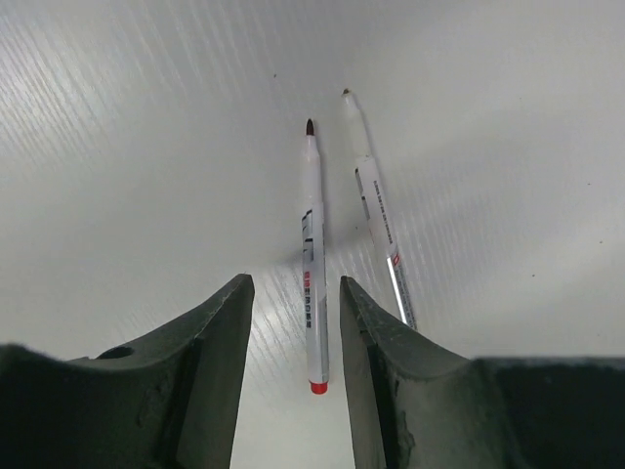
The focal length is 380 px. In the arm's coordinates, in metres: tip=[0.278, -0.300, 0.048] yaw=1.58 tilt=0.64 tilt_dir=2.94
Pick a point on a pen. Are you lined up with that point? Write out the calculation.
Pen: pixel (313, 251)
Spot straight below the gripper: (305, 260)
Gap right in the picture ≈ 0.004 m
Gap up in the picture ≈ 0.005 m
Picture right, in the arm's axes = (cos(yaw), sin(yaw)) = (cos(1.58), sin(1.58)) = (-0.009, 1.000)
Picture up, in the arm's axes = (-sin(yaw), cos(yaw)) = (-1.000, -0.009)
Move = gap right × picture right + gap up × picture up = 0.004 × (-0.009, 1.000) + 0.005 × (-1.000, -0.009) = (-0.005, 0.004) m
Goal = tip + move = (0.278, -0.300) + (-0.005, 0.004) = (0.273, -0.296) m
Distance to move = √((-0.005)² + 0.004²) = 0.006 m
Lined up (within 0.02 m)? 0.006 < 0.02, so yes
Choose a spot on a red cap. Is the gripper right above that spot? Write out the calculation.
Red cap: pixel (317, 388)
Spot straight below the gripper: (305, 260)
Gap right in the picture ≈ 0.005 m
Gap up in the picture ≈ -0.068 m
Picture right, in the arm's axes = (cos(yaw), sin(yaw)) = (cos(1.58), sin(1.58)) = (-0.009, 1.000)
Picture up, in the arm's axes = (-sin(yaw), cos(yaw)) = (-1.000, -0.009)
Move = gap right × picture right + gap up × picture up = 0.005 × (-0.009, 1.000) + (-0.068) × (-1.000, -0.009) = (0.068, 0.006) m
Goal = tip + move = (0.278, -0.300) + (0.068, 0.006) = (0.346, -0.294) m
Distance to move = √(0.068² + 0.006²) = 0.068 m
Lined up (within 0.02 m)? 0.068 ≥ 0.02, so no
